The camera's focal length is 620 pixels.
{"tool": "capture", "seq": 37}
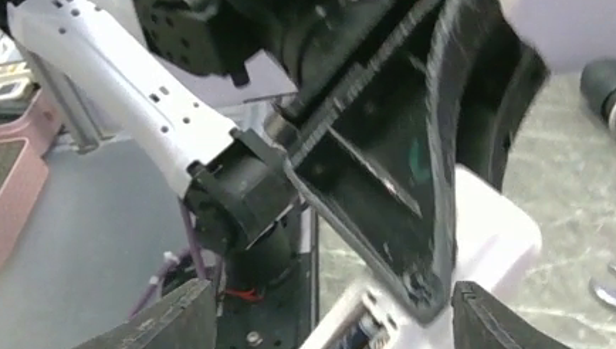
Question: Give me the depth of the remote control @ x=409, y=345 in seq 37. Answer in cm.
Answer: approx. 20.0 centimetres

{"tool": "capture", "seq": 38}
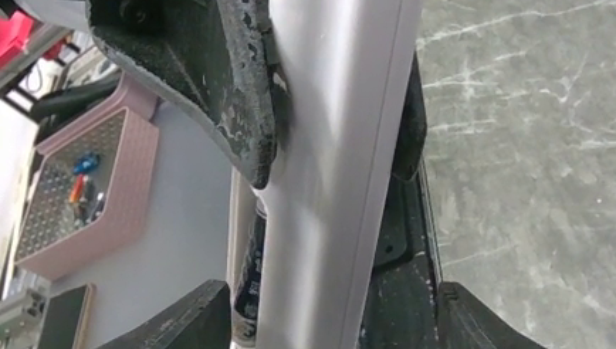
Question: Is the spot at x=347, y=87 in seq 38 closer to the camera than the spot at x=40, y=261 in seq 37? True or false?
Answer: true

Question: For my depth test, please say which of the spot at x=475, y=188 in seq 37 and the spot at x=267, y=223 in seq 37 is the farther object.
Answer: the spot at x=267, y=223 in seq 37

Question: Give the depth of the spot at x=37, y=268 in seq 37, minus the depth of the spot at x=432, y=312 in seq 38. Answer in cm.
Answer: 25.3 centimetres

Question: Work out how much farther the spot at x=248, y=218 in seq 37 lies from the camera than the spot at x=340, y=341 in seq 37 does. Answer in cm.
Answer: approx. 26.6 centimetres

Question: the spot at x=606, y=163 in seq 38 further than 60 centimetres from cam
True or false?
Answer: false

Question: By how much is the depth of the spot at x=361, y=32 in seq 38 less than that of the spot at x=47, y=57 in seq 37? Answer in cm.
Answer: 41.3 centimetres

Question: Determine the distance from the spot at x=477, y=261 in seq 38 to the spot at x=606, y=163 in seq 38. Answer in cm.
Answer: approx. 10.8 centimetres

